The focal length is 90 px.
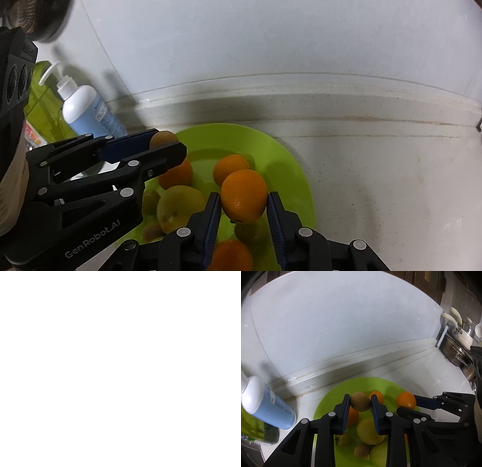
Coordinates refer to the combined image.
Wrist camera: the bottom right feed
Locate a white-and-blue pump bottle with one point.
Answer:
(268, 403)

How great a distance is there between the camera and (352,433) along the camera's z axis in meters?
0.14

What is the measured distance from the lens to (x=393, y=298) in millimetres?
138

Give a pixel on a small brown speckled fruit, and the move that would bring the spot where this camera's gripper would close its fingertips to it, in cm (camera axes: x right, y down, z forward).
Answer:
(360, 402), offset (0.0, 0.0, -2.4)

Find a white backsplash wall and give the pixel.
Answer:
(339, 324)

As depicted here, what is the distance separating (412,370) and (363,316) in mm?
228

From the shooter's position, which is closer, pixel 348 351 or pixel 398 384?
pixel 348 351

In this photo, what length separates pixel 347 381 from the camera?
0.20 meters

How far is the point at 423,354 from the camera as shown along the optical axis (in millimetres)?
337

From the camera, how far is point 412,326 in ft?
0.76

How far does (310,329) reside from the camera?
0.12m

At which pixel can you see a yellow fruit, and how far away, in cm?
(369,431), 11.2 cm

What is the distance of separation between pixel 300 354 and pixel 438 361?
527 millimetres

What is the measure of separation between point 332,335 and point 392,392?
0.17m

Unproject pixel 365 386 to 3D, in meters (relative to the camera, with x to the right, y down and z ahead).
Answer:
(0.011, 0.028, 0.202)

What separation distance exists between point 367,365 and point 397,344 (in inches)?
4.54

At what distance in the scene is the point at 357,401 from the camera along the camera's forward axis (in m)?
0.11

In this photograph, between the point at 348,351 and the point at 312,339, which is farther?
the point at 348,351

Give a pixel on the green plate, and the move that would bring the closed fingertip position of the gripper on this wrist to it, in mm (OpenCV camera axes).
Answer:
(325, 407), offset (-67, 30, 31)

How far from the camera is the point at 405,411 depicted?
0.363 feet

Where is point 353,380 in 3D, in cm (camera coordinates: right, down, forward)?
(-1.6, 1.5, 20.4)

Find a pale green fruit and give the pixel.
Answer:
(378,455)

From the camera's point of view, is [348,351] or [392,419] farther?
[348,351]
